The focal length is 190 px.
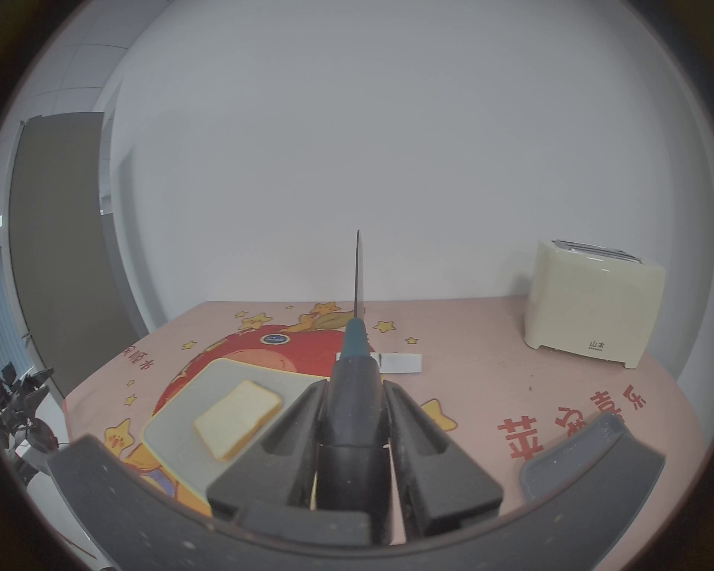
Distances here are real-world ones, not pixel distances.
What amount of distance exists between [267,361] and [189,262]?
577 mm

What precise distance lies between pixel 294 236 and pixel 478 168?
446mm

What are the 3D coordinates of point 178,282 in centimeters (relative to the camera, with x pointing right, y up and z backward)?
(-72.3, 1.2, -61.5)

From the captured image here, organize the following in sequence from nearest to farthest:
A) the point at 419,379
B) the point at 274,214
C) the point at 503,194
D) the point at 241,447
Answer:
the point at 241,447
the point at 419,379
the point at 503,194
the point at 274,214

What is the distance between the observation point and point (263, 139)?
15.03 inches

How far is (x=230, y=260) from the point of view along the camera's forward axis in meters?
0.520

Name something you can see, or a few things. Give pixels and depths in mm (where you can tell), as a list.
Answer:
- knife (357,275)
- bread (238,418): 174 mm
- dark grey tray (572,453)

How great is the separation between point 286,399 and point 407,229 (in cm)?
37.9

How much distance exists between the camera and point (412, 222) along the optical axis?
0.392 metres

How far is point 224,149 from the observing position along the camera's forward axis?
1.323ft

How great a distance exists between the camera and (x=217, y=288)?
57.1cm

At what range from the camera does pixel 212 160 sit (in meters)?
0.419

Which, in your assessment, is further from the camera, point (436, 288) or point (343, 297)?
point (343, 297)

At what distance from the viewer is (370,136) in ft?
1.135

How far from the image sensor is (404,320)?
37.0 cm

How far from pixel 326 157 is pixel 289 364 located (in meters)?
0.421

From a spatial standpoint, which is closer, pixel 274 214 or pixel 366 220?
pixel 366 220

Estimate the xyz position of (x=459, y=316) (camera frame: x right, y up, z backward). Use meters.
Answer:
(0.206, -0.063, -0.355)
